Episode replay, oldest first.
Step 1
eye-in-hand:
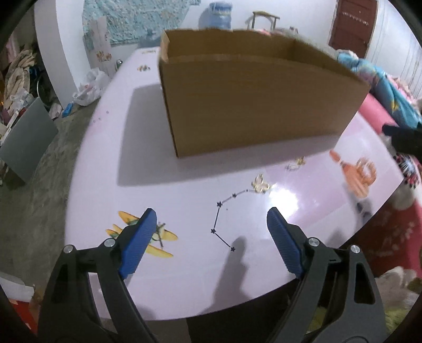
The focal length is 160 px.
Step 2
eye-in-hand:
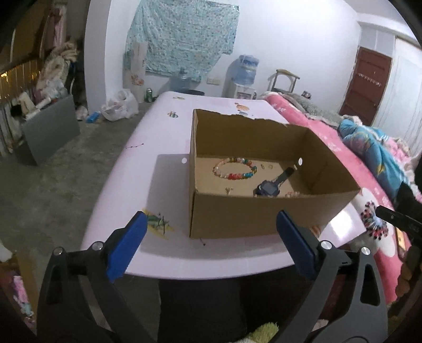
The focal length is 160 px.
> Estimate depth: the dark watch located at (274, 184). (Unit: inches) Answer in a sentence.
The dark watch located at (274, 184) sits 12.5 inches from the camera.
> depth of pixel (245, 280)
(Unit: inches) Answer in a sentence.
The depth of pixel (245, 280) is 7.7 inches.
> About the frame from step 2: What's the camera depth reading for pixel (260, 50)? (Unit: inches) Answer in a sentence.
The range from the camera to pixel (260, 50) is 64.3 inches.
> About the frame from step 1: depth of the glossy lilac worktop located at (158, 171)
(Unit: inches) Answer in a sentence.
The glossy lilac worktop located at (158, 171) is at a depth of 6.7 inches.
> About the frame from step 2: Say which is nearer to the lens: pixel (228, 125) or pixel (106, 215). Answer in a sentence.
Of pixel (228, 125) and pixel (106, 215), the lower depth value goes to pixel (106, 215).
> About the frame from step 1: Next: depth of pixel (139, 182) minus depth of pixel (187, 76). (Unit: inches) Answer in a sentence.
From the viewpoint, pixel (139, 182) is farther than pixel (187, 76) by approximately 2.4 inches.
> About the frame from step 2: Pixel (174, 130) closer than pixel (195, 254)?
no
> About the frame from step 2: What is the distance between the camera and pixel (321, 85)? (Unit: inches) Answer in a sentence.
The image puts pixel (321, 85) at a depth of 77.6 inches.
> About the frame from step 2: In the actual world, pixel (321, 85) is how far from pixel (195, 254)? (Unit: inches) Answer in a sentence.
The distance separating pixel (321, 85) and pixel (195, 254) is roughly 115.9 inches.
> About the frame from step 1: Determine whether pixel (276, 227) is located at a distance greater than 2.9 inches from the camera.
yes
